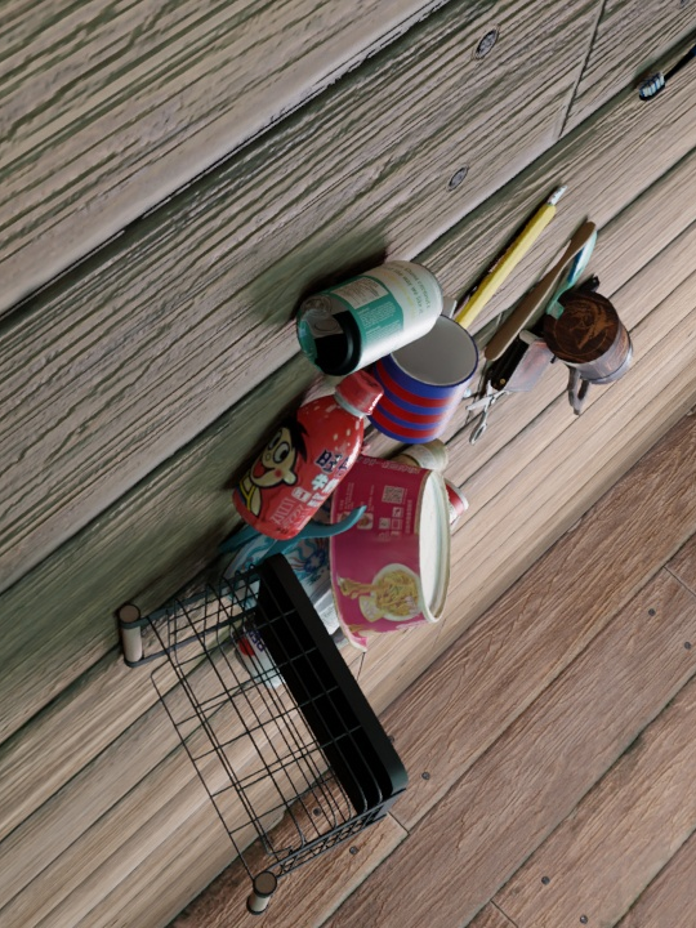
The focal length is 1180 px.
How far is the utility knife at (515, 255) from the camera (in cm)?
99.3
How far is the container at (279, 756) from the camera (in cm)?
93.1
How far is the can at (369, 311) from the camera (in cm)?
77.4
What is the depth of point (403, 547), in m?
1.378
